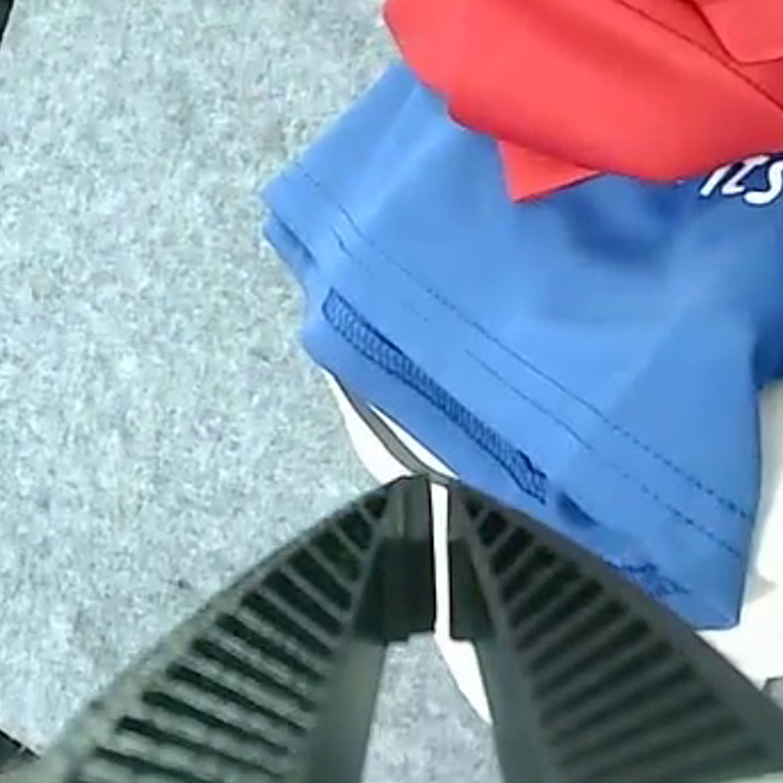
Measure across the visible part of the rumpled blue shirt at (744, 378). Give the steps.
True size ≈ 10.0 cm
Edges: (733, 623), (755, 160)
Apparent size = √((755 - 733)² + (623 - 160)²) = 464 px
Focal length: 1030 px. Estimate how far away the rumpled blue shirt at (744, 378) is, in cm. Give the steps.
Distance = focal length × true size / apparent size = 1030 × 10.0 / 464 = 22.2 cm
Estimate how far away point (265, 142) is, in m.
0.357
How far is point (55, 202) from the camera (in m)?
0.391
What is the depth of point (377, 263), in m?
0.276
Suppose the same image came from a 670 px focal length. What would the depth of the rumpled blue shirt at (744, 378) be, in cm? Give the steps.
Distance = focal length × true size / apparent size = 670 × 10.0 / 464 = 14.4 cm
